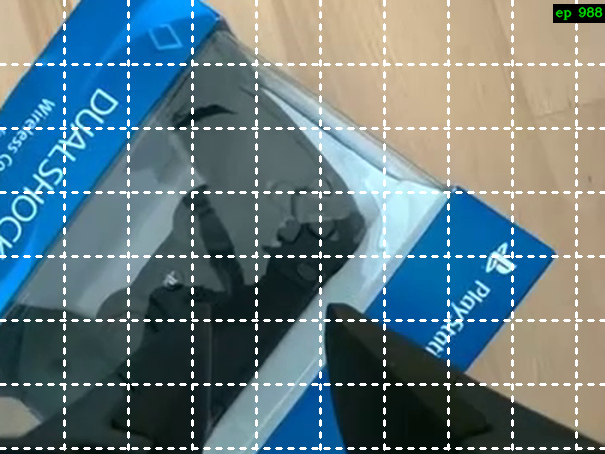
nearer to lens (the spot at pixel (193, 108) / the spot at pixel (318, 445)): the spot at pixel (318, 445)
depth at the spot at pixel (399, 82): 249 mm
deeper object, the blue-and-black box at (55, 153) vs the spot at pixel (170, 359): the blue-and-black box at (55, 153)
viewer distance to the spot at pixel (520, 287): 179 mm
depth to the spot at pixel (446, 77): 250 mm
